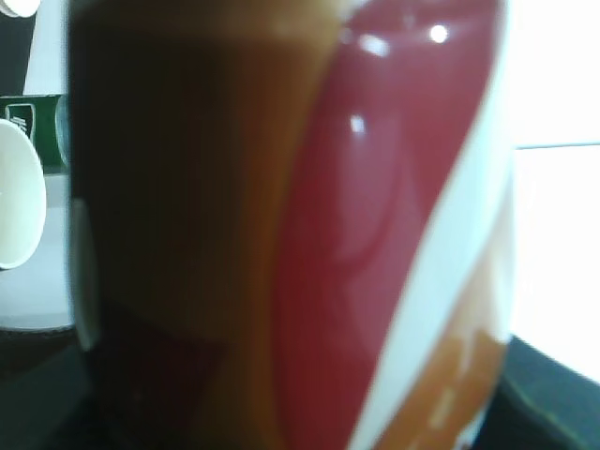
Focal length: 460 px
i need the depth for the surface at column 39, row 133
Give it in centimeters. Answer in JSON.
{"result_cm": 39.0}
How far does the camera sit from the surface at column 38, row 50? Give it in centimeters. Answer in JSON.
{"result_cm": 60.7}
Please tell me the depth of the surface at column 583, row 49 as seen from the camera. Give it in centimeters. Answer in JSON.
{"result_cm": 52.3}
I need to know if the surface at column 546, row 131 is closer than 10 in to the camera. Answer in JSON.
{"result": false}
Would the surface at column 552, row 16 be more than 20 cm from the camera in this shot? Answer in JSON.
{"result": true}
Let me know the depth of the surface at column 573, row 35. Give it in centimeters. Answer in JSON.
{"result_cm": 52.4}
